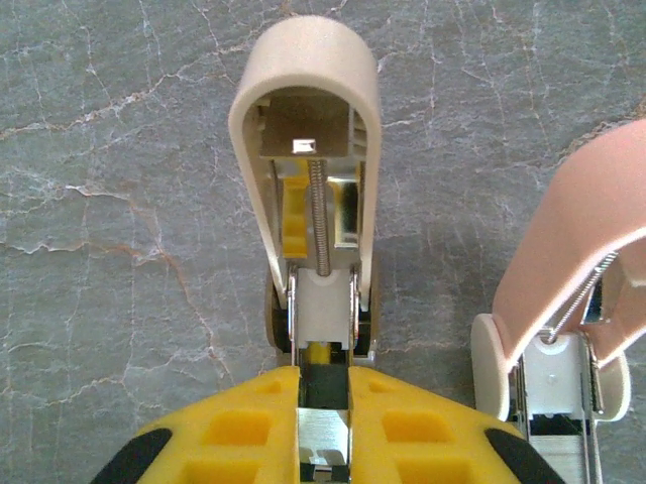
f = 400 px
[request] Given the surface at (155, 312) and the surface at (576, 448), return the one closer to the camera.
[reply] The nearer one is the surface at (576, 448).
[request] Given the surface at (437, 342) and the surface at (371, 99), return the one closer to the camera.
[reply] The nearer one is the surface at (371, 99).
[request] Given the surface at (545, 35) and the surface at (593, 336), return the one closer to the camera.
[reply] The nearer one is the surface at (593, 336).
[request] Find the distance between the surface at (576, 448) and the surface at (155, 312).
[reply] 5 inches
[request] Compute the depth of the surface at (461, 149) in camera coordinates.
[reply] That's 5 inches.
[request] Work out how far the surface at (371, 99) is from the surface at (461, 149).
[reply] Around 3 inches, point to point.
